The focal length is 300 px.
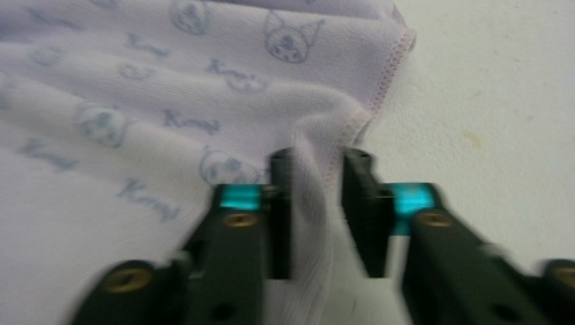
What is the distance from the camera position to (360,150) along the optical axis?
94 mm

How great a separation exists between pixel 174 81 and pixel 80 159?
0.05m

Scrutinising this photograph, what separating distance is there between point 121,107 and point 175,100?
0.077 feet

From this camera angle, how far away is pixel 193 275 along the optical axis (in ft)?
0.19

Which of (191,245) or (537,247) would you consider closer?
(191,245)

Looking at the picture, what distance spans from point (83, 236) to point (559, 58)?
256 millimetres

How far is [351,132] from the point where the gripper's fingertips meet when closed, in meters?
0.02

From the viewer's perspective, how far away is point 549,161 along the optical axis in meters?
0.14

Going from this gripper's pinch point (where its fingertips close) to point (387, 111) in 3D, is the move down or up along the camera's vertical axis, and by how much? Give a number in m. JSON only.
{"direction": "up", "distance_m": 0.032}

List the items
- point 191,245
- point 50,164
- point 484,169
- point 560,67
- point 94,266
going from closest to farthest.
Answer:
point 191,245, point 94,266, point 50,164, point 484,169, point 560,67

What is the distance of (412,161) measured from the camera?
0.434 feet

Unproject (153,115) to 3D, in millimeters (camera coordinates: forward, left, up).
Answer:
(123, 56, 19)

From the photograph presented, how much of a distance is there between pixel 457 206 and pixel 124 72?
0.16 m

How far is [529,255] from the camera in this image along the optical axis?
111 millimetres

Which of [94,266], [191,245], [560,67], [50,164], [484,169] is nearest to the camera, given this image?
[191,245]

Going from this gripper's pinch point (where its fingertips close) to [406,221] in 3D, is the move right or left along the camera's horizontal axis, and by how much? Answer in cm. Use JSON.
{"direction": "right", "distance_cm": 2.0}

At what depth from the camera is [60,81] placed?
0.13 meters

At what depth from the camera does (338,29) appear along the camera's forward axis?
133 millimetres

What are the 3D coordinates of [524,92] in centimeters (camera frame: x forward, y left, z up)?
(15.9, -12.9, 3.8)

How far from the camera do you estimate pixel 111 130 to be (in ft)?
0.37

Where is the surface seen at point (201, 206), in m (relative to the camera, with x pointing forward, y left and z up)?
(0.098, 0.028, -0.015)

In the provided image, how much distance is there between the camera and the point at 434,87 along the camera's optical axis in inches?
6.24

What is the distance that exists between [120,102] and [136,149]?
32mm

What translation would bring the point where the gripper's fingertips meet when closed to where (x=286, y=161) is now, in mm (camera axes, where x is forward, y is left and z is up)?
(-21, 9, 7)

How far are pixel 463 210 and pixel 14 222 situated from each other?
0.16 metres

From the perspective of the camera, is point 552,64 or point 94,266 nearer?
point 94,266

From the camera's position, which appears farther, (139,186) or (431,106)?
(431,106)
